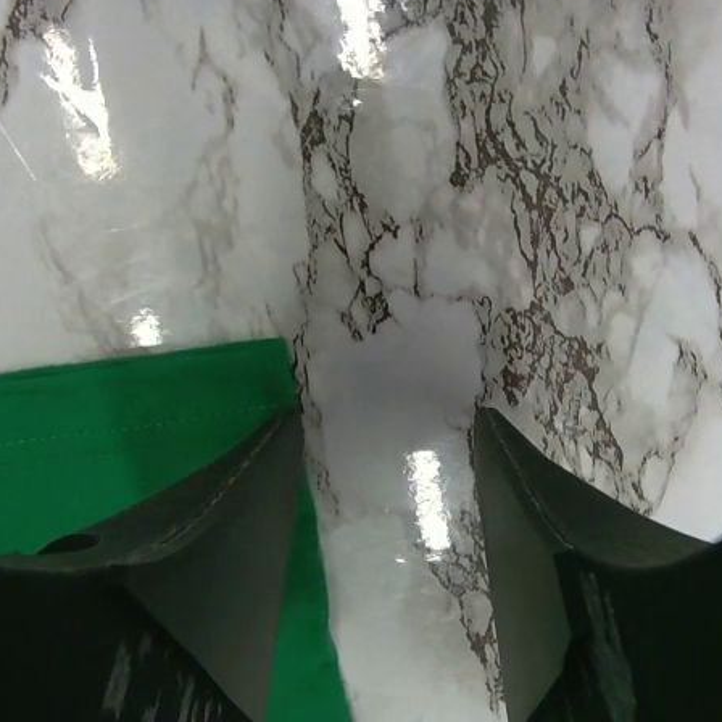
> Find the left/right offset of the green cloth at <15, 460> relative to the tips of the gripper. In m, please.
Just about 0.088 m left.
